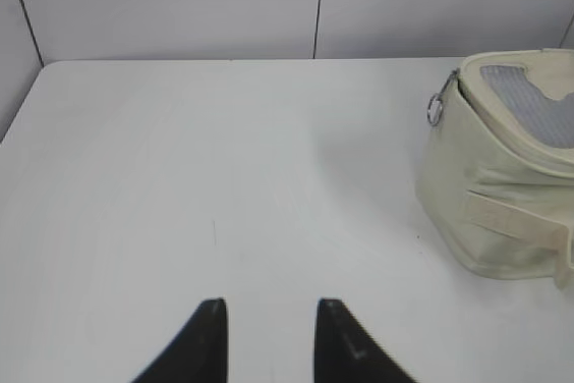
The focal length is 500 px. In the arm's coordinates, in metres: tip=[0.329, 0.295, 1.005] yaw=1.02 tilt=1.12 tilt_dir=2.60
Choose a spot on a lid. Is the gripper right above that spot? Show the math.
Lid: pixel (527, 95)
Going straight down, the gripper lands: below the image
Gap right in the image: about 0.200 m
Gap up in the image: about 0.269 m
Image right, in the arm's axes = (cos(yaw), sin(yaw)) = (cos(1.02), sin(1.02)) = (0.523, 0.852)
Image up, in the arm's axes = (-sin(yaw), cos(yaw)) = (-0.852, 0.523)
Move = gap right * image right + gap up * image up = 0.200 * (0.523, 0.852) + 0.269 * (-0.852, 0.523) = (-0.125, 0.311) m
Goal = tip + move = (0.329, 0.295) + (-0.125, 0.311) = (0.204, 0.606) m
Length of the move = sqrt((-0.125)^2 + 0.311^2) = 0.335 m
Lined up (within 0.02 m)? 0.335 >= 0.02, so no
